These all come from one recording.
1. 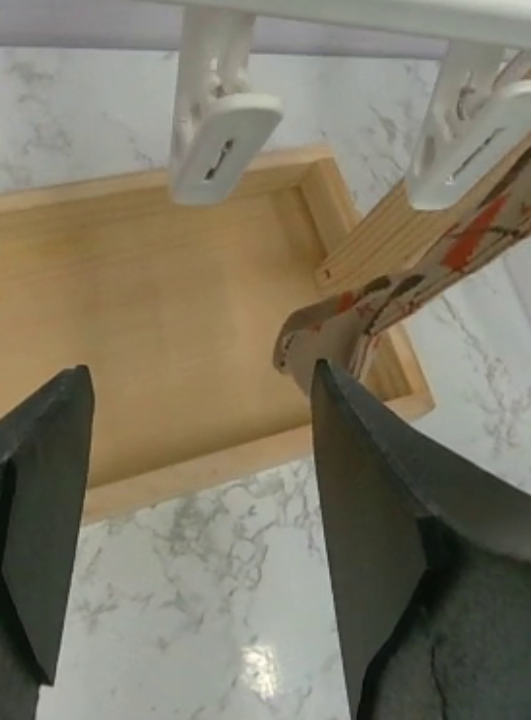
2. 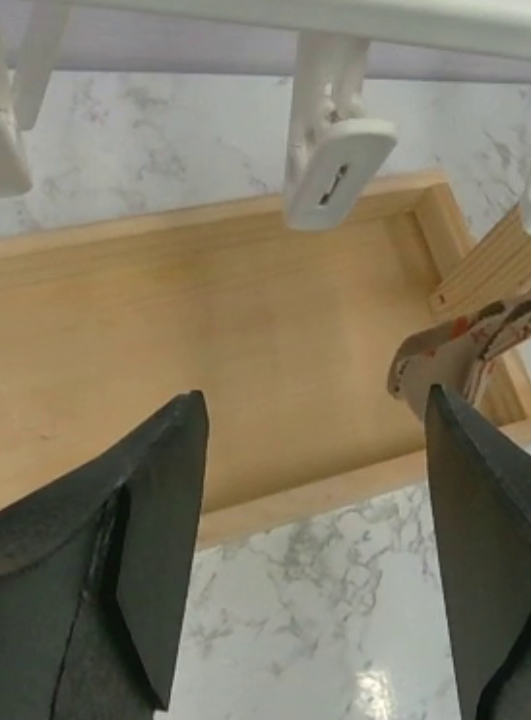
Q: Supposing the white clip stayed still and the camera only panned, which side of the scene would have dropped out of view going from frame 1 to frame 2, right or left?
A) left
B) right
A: B
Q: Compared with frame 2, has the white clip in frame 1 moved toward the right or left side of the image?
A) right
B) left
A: B
